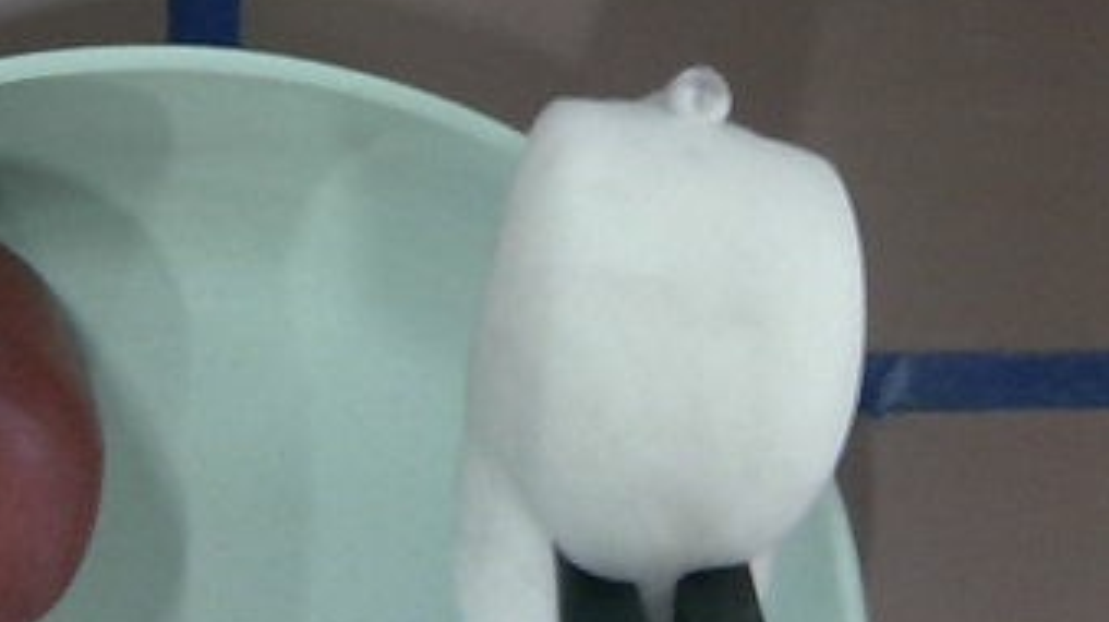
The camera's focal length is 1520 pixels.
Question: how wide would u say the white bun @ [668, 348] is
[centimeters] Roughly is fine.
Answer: The true width of the white bun @ [668, 348] is 4 cm.

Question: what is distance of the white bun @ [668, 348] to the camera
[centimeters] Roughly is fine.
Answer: The camera is separated from the white bun @ [668, 348] by 15 cm.

